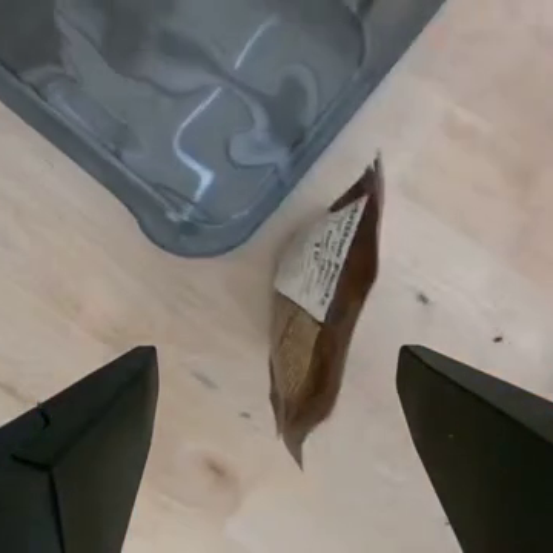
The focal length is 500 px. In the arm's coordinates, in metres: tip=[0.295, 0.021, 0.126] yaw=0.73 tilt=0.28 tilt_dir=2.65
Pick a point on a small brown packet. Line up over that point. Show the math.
Small brown packet: at (321, 314)
Spot straight below the gripper: (277, 319)
Offset right in the picture ≈ 0.012 m
Offset up in the picture ≈ 0.006 m
Picture right, in the arm's axes = (cos(yaw), sin(yaw)) = (cos(0.73), sin(0.73)) = (0.745, 0.667)
Picture up, in the arm's axes = (-sin(yaw), cos(yaw)) = (-0.667, 0.745)
Move = offset right × picture right + offset up × picture up = 0.012 × (0.745, 0.667) + 0.006 × (-0.667, 0.745) = (0.005, 0.012) m
New position = tip + move = (0.295, 0.021) + (0.005, 0.012) = (0.300, 0.033) m
Length of the move = √(0.005² + 0.012²) = 0.013 m
Lined up to begin with (within 0.02 m)? 0.013 < 0.02, so yes
